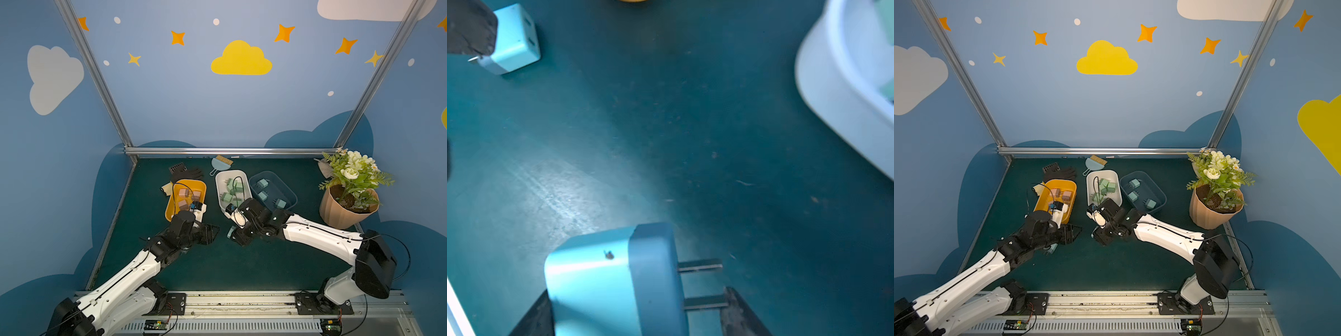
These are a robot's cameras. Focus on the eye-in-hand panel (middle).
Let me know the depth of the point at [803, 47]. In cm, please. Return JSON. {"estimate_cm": 19.0}
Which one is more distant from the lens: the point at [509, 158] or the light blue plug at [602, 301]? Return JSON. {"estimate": "point at [509, 158]"}
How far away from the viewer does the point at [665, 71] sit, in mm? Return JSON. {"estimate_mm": 208}
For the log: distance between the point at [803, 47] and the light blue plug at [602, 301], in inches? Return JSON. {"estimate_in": 7.8}
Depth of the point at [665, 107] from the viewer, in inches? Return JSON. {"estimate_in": 8.1}
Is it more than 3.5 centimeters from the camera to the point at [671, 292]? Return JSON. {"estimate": true}
